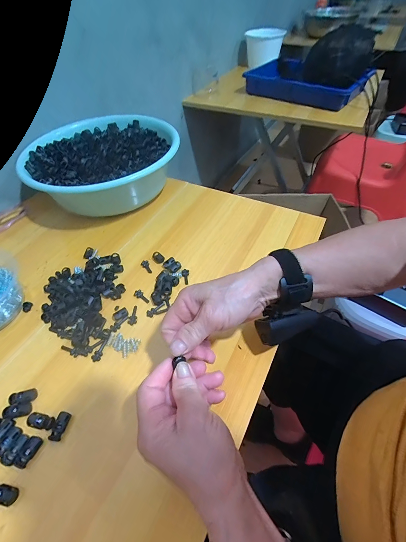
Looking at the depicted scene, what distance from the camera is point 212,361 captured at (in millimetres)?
276

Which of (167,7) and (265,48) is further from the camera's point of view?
(265,48)

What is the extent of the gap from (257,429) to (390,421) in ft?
1.392

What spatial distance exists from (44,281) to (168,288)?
201 millimetres

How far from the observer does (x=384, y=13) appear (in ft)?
5.623

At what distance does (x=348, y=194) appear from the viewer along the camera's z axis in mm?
968

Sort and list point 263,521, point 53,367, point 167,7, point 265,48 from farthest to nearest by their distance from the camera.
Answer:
point 265,48 → point 167,7 → point 53,367 → point 263,521

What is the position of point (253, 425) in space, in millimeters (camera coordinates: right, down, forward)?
(123, 377, 626)

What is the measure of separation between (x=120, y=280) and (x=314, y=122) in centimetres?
74.8

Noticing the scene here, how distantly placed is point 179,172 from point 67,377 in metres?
0.950

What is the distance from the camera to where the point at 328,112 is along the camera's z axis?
810 millimetres

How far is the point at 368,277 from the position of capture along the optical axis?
0.271 meters

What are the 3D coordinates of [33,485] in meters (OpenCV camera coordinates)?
(-0.166, 0.210, 0.251)

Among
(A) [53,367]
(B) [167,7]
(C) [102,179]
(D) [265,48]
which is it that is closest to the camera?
(A) [53,367]

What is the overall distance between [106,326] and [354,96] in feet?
3.085

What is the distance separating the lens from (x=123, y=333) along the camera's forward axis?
34.6 cm

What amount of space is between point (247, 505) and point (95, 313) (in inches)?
10.77

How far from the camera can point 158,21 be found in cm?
77.3

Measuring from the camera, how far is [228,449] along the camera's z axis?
0.192 meters

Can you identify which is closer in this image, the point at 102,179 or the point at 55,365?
the point at 55,365

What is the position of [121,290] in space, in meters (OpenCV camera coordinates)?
(-0.124, 0.030, 0.390)

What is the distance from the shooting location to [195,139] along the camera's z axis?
5.101 feet
